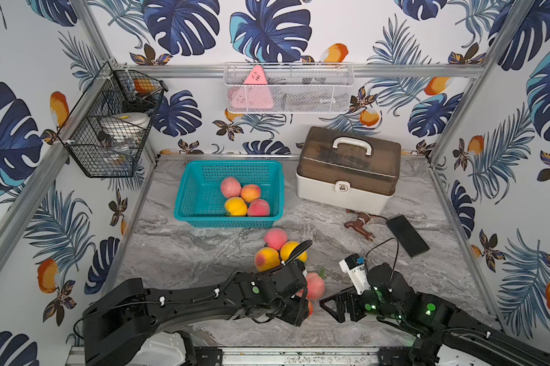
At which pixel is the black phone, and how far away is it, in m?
(412, 241), 0.982 m
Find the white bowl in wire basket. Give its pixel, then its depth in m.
(123, 126), 0.811 m
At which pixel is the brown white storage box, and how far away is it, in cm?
(357, 170), 91.5 cm
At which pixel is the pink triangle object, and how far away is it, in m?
(255, 93), 0.909 m
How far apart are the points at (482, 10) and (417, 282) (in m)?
0.809
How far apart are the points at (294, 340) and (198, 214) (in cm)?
52.4
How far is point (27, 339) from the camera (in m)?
0.643
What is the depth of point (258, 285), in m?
0.605
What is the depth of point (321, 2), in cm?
80.4
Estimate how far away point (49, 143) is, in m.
0.707
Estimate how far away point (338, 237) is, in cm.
100.3
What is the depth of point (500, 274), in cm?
88.6
